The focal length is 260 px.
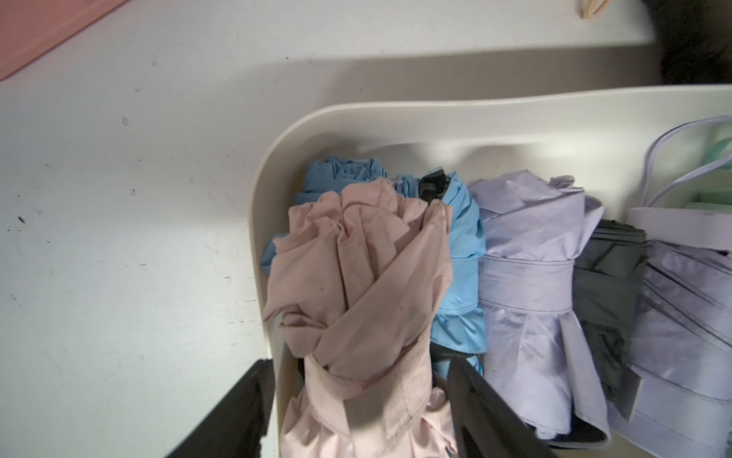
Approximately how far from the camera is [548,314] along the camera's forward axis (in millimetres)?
145

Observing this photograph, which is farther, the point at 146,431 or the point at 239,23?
the point at 146,431

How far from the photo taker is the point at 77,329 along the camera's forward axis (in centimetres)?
19.6

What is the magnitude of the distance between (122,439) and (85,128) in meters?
0.227

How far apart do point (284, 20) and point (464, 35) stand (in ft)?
0.433

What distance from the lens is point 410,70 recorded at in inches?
7.47

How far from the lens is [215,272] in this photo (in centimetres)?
19.7

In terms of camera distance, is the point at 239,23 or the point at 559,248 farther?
the point at 239,23

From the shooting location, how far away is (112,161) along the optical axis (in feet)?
0.613

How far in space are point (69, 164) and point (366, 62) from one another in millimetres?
227

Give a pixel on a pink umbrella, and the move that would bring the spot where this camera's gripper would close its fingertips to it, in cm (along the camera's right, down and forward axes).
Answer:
(357, 285), offset (-0.2, -2.8, 0.5)

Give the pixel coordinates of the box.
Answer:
[475,115]

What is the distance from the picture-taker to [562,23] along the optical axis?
19.1cm

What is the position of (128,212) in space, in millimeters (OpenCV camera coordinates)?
(-173, -8, 190)

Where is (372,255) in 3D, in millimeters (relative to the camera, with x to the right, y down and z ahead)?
(4, 12, 104)

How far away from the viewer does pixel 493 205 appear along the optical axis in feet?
0.493

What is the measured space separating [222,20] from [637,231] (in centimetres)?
31.1

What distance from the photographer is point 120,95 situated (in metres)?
0.183
